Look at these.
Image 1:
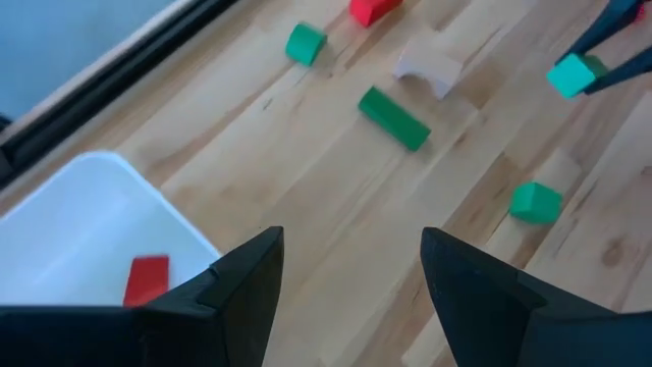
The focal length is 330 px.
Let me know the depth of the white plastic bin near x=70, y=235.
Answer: 11.0 inches
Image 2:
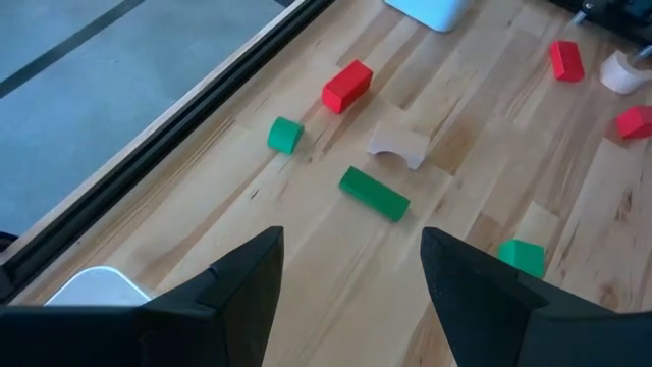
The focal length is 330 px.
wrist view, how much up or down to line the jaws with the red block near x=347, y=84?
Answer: up 1.4 inches
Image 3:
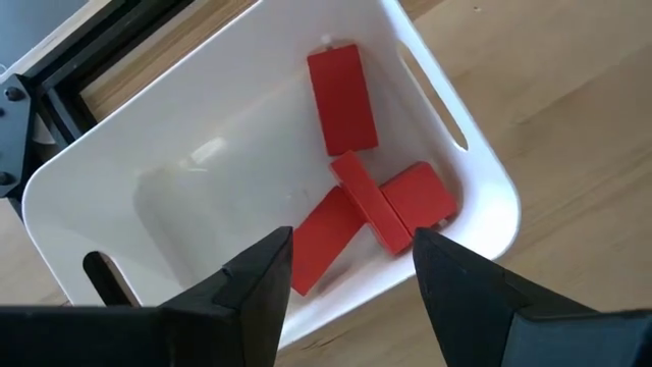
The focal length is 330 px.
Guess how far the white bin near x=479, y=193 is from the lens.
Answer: 6.4 inches
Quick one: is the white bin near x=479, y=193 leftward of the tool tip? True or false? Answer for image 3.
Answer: false
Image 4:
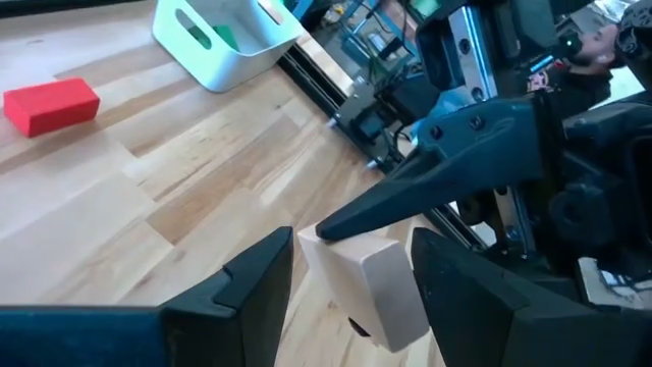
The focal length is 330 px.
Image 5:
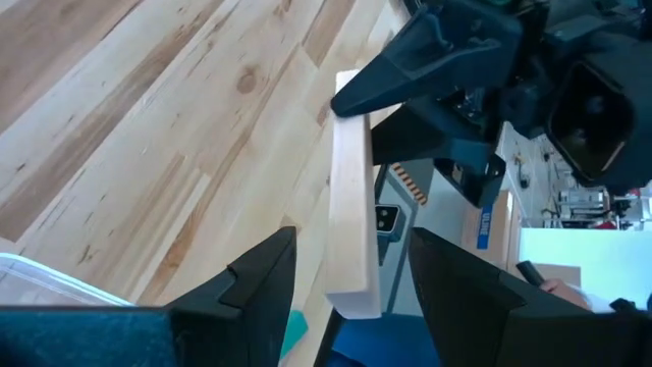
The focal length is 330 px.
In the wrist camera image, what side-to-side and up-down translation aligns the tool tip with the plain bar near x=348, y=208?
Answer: left 0.1 inches / up 0.2 inches
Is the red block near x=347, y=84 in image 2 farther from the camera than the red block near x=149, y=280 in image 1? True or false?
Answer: true
